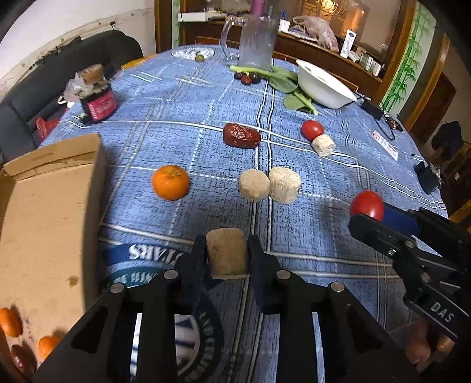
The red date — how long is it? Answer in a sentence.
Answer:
The longest measurement of the red date is around 4.3cm.
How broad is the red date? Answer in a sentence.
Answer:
The true width of the red date is 2.6cm.
